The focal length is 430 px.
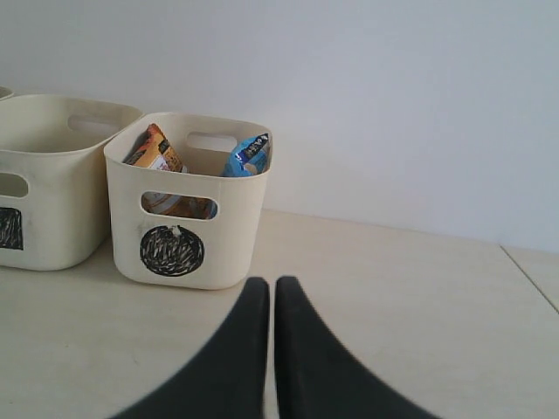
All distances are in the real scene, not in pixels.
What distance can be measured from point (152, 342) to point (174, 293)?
0.248 ft

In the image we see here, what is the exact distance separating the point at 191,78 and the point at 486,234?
1.725 feet

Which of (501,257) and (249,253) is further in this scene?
(501,257)

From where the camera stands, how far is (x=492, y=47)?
58.8 centimetres

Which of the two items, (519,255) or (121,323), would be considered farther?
(519,255)

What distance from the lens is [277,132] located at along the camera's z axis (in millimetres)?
658

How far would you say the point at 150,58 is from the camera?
62.7 centimetres

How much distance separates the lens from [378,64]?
607 mm

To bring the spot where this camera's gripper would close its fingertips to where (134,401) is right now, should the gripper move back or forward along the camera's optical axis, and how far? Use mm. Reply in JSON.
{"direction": "forward", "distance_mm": 223}

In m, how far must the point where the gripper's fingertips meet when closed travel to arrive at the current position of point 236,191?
0.314

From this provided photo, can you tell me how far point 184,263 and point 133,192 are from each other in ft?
0.310

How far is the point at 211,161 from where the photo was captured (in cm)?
66.5

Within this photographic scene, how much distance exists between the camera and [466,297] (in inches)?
21.51

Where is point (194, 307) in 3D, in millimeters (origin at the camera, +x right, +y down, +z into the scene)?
(-88, 123, 457)

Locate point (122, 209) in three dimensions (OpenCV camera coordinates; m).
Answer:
(-0.159, 0.019, 0.443)

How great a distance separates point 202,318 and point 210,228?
93mm

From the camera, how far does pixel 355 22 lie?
23.11 inches

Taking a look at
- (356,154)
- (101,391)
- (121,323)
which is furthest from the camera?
(356,154)

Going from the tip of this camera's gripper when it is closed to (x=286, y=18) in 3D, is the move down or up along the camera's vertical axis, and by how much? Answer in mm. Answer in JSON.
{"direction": "up", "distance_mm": 268}

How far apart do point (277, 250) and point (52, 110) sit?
15.37 inches

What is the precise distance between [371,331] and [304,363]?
41.5cm

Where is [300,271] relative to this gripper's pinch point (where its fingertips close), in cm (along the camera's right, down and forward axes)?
(2.9, 7.1, 42.9)

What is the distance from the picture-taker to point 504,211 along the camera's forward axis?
0.684 m

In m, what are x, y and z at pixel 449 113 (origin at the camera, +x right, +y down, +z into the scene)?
(0.248, -0.114, 0.628)

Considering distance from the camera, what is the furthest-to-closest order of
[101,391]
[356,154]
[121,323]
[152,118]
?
[356,154], [152,118], [121,323], [101,391]

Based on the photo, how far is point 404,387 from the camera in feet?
1.293
